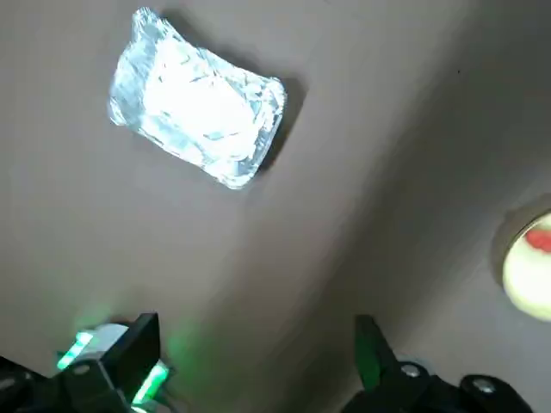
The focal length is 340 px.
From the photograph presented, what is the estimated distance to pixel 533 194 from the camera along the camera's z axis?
458mm

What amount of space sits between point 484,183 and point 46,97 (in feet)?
2.191

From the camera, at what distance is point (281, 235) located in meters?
0.538

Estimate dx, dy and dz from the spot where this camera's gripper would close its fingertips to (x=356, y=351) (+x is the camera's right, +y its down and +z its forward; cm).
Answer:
(4.1, 0.7, -2.1)

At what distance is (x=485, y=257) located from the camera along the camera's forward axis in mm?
499

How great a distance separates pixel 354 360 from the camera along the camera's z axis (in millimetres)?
603

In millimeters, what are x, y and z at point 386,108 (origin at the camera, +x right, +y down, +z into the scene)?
(147, -138, 449)

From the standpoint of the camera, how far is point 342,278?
54.8 centimetres

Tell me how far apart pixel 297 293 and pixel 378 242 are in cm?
16.3

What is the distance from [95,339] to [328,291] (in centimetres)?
46.6

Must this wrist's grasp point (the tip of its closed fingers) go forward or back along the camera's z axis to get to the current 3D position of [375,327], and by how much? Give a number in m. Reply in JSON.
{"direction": "back", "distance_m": 0.030}

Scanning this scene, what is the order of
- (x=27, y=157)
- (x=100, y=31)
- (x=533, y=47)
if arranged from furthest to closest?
(x=27, y=157), (x=100, y=31), (x=533, y=47)

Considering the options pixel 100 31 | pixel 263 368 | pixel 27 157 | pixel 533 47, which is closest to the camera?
pixel 533 47

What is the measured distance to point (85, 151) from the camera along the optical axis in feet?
1.769

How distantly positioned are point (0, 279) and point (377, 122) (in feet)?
2.523

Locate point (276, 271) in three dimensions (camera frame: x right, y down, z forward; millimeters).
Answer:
(0, 101, 562)

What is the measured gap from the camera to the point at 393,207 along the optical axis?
0.494 m

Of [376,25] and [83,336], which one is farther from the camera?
[83,336]

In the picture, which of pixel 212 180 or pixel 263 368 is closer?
pixel 212 180

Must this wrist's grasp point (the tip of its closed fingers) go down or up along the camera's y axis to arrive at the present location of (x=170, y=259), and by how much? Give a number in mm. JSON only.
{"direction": "down", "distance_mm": 34}

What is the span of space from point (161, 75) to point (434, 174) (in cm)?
40.8

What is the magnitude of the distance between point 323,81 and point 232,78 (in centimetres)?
12.2

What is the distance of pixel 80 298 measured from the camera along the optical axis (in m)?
0.651

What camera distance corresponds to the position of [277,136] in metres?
0.483

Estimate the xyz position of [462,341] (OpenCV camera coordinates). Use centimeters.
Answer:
(31.1, 21.7, 55.4)

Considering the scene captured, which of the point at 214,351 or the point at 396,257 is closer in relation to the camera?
the point at 396,257

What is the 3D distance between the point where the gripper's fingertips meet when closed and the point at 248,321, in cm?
47.8
